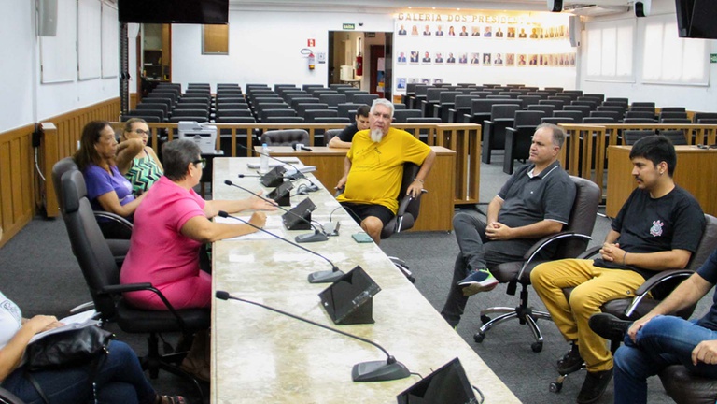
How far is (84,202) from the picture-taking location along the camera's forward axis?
11.4ft

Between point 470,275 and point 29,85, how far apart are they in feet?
18.7

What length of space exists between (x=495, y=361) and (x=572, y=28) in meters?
18.4

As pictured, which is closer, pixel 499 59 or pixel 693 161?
pixel 693 161

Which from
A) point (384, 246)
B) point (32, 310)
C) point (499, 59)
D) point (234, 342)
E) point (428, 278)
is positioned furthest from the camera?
point (499, 59)

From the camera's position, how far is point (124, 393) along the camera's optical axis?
277 cm

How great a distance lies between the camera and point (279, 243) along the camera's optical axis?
3467 mm

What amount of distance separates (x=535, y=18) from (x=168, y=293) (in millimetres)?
21592

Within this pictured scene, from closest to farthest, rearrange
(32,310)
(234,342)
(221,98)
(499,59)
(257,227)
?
(234,342) < (257,227) < (32,310) < (221,98) < (499,59)

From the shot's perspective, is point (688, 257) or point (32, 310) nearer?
point (688, 257)

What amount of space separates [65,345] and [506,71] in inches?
866

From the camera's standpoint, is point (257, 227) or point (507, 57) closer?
point (257, 227)

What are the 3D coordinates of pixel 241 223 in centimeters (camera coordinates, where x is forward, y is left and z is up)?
(358, 54, -10)

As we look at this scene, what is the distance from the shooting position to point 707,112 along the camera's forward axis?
14.6 metres

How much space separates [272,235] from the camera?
11.6 ft

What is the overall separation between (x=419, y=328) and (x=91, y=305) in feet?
9.62

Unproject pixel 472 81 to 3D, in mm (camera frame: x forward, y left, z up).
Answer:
(23188, -3396, 3562)

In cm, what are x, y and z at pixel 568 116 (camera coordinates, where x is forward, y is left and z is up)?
(1137, -305, 124)

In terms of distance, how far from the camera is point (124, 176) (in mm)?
5289

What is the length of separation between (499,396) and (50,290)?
4.12 meters

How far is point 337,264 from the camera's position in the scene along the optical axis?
10.2 feet

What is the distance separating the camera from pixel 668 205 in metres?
3.64

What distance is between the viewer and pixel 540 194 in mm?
4375
